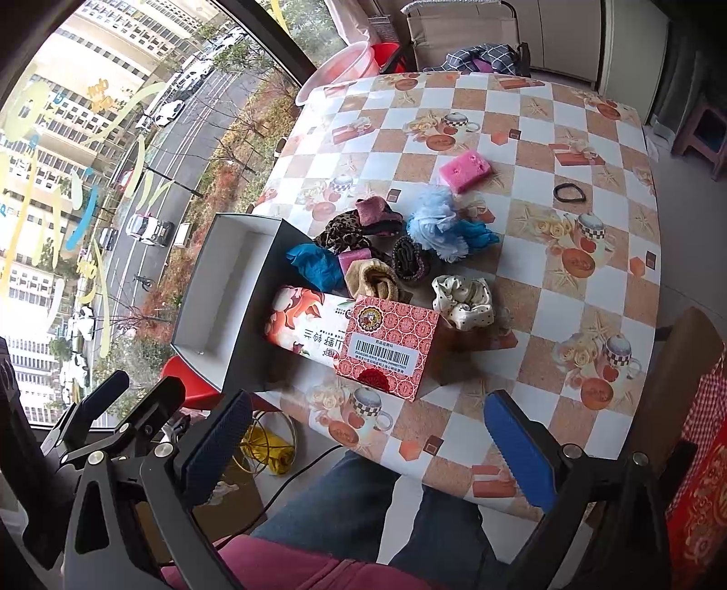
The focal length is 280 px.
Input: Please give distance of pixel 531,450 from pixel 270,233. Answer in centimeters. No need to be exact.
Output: 55
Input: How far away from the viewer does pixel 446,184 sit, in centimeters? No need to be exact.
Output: 40
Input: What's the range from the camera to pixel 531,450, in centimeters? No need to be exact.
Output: 7
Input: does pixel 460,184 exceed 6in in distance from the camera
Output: Yes
